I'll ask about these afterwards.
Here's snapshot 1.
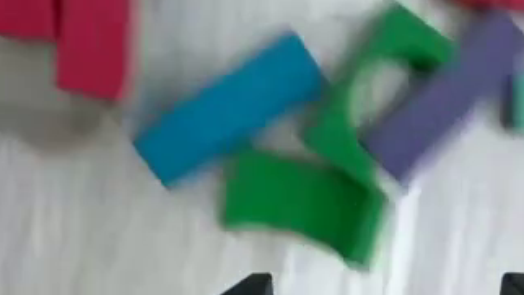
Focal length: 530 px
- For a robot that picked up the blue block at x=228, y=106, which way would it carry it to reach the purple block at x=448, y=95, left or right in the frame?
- Right
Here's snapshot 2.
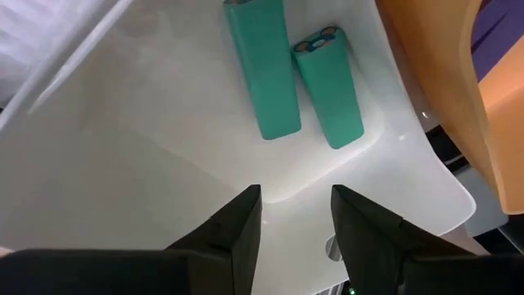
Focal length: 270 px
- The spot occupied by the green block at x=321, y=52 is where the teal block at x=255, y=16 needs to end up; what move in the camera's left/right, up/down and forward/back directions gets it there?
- 33mm to the right, 10mm down, 16mm forward
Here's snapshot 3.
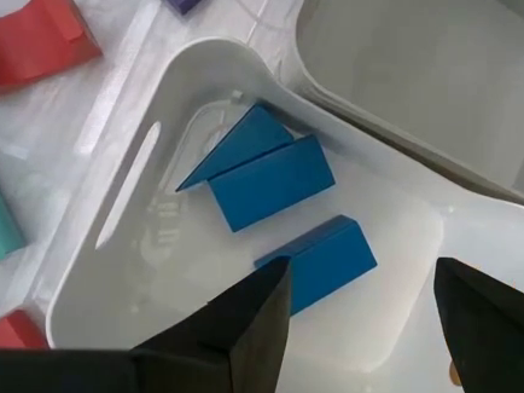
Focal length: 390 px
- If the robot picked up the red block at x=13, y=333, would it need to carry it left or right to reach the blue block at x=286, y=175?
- Right
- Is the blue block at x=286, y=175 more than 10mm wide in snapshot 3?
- Yes
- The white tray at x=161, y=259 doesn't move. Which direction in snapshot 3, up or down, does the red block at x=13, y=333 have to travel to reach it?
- Up
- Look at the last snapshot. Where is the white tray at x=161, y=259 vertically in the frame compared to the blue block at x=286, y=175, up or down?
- Down
